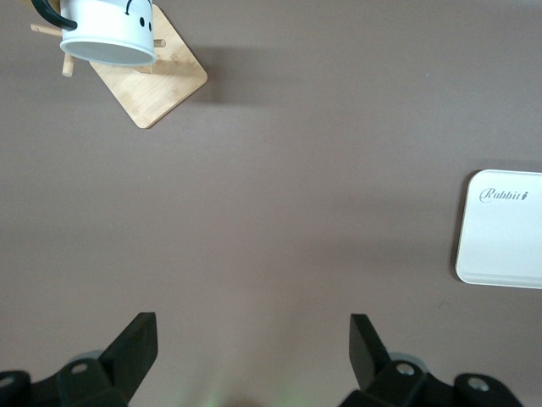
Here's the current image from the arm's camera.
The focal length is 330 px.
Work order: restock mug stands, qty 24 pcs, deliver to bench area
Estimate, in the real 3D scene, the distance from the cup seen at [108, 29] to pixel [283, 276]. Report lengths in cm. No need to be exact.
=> Approx. 49 centimeters.
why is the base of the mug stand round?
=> It isn't round, the base is a square-ish wooden board with rounded corners.
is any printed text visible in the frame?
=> Yes, there's a printed word on the item at the right.
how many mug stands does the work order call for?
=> 24 pcs
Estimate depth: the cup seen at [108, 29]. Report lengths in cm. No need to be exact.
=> Approx. 32 centimeters.
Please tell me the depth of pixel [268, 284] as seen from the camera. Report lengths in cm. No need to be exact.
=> Approx. 66 centimeters.
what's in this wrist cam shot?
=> A white mug with a dark handle hangs on a wooden stand at top left, a white item marked "Rabbit" sits at the right edge, and two black gripper fingers show at the bottom, all over a plain grey-brown surface.
